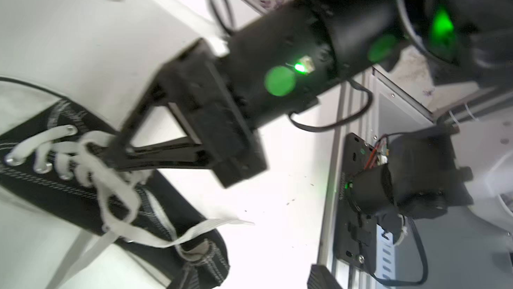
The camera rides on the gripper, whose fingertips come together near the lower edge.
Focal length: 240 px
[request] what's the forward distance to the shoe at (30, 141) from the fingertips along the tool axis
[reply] around 96 mm
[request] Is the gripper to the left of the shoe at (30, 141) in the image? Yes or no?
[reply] no
